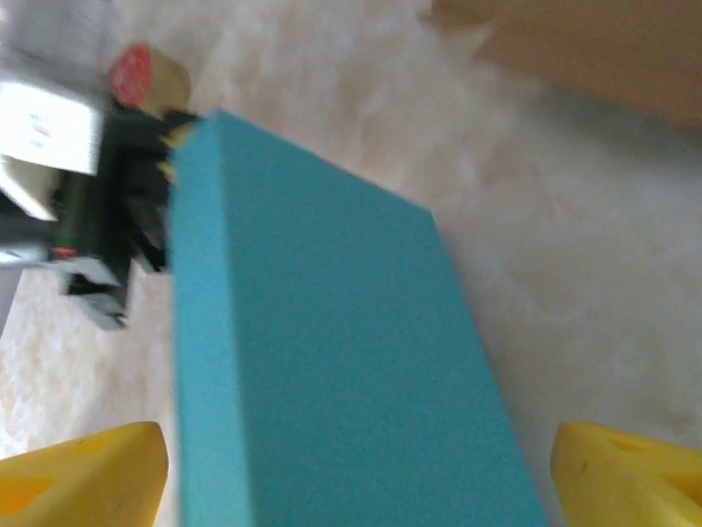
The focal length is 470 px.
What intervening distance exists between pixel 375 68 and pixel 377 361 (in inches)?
9.25

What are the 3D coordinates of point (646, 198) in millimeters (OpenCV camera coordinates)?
(134, -30, 209)

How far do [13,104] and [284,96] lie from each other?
257mm

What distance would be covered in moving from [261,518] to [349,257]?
0.095m

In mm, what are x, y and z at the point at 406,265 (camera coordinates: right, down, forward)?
(24, 1, 200)

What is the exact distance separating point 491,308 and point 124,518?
199 mm

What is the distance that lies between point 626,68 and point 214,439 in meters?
0.231

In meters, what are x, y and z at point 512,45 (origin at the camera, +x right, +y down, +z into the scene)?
(0.085, -0.114, 0.245)

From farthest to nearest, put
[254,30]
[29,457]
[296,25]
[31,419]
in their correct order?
[31,419] → [254,30] → [296,25] → [29,457]

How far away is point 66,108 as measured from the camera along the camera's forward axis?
137mm

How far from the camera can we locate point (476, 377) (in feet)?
0.622

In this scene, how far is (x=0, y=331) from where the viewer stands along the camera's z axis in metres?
0.682

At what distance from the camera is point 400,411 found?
15.0 cm

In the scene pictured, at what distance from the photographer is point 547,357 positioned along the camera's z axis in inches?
8.71

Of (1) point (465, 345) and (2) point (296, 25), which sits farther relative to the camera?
(2) point (296, 25)

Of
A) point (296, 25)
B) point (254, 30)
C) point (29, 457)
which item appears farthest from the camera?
point (254, 30)

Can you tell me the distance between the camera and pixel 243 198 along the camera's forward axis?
0.154 m

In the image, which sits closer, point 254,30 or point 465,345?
point 465,345

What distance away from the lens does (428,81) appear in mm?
293

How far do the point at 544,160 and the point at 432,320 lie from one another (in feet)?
0.371

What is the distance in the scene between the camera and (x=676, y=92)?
193 millimetres

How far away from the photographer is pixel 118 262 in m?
0.182

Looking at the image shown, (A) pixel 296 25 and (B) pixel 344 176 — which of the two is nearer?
(B) pixel 344 176
